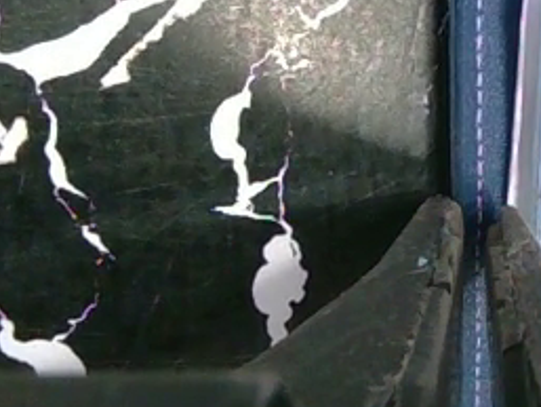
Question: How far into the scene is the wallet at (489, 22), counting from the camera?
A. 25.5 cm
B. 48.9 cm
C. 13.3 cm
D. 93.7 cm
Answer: C

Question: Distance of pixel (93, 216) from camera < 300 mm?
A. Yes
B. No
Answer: A

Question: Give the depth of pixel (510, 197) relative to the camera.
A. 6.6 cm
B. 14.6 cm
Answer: B

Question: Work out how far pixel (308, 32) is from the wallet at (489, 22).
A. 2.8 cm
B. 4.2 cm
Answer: A

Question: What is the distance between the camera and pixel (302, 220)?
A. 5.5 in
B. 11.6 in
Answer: A

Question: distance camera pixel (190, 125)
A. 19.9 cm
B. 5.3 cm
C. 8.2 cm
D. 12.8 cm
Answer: D

